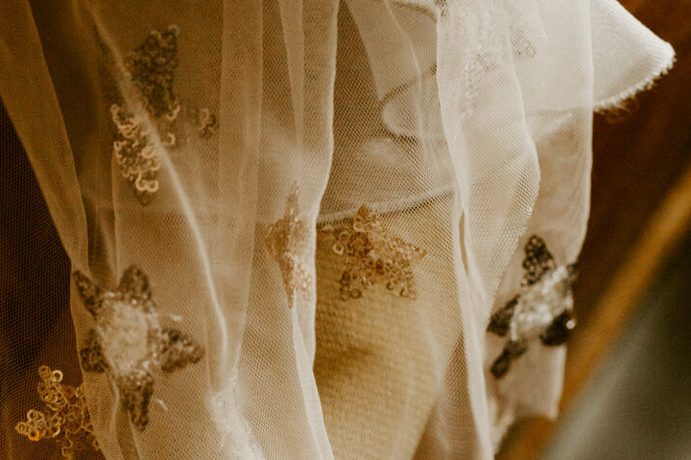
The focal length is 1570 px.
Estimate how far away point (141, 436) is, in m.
0.366
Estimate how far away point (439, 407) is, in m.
0.435
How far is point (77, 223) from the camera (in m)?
0.355
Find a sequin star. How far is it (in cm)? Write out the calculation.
Pixel: (131, 339)
Edge pixels: (81, 271), (148, 422)
Apparent size = √((148 − 81)² + (422 − 271)²) = 165 px
Physical size ≈ 3.8 cm
Distance from the camera = focal length × physical size ÷ apparent size = 1570 × 3.8 ÷ 165 = 36.2 cm
